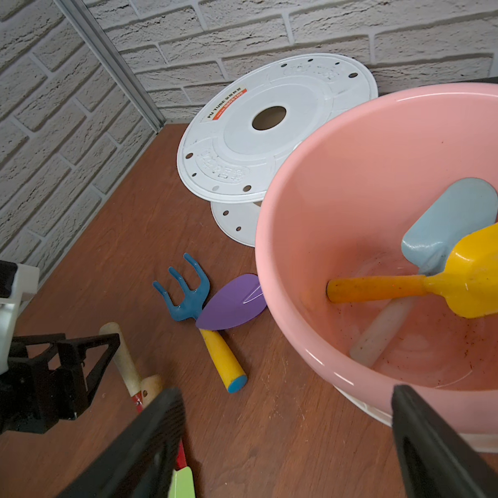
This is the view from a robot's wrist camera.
> To center the white spool at (255,121) on the gripper's axis, what sideways and vertical motion is required? Report lengths in cm. Format: JSON Positive means left and down.
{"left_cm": 5.2, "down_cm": -5.4}
> How much should the hand move in the plane at right angles to the fingers to point right at the pink bucket at (407,127)? Report lengths in cm. Format: JSON Positive means left and down.
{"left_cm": -9.9, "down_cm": -6.5}
> How far is the wooden handle at (360,289) displaced sideways from the gripper fingers? Report lengths in cm. Format: JSON Positive means left.
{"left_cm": -6.8}
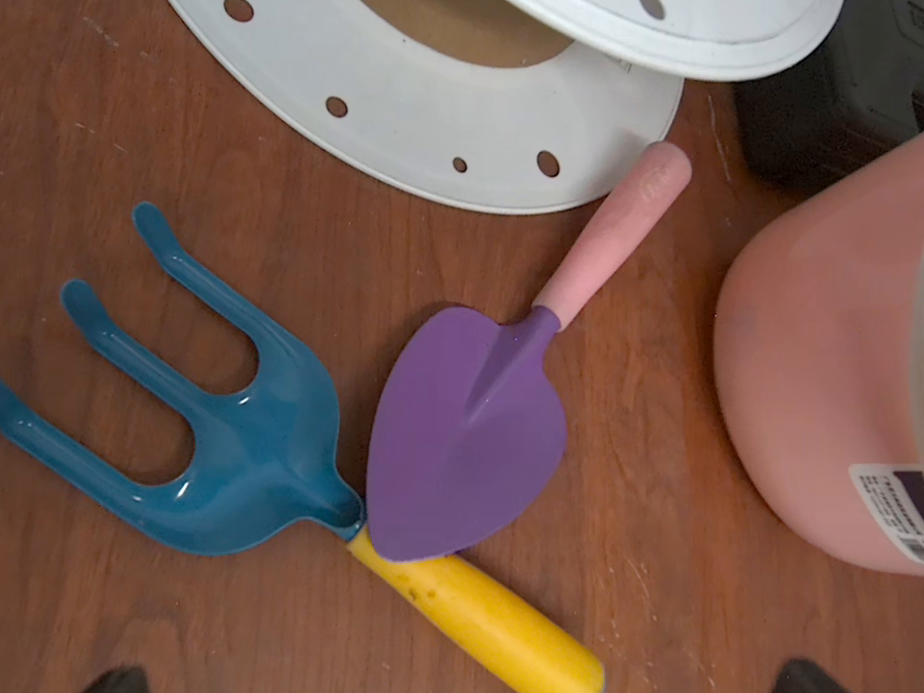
> How far is the purple trowel at (468,443) displaced sideways from the gripper fingers? Report lengths in cm. Format: JSON Count left as positive.
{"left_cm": -0.2}
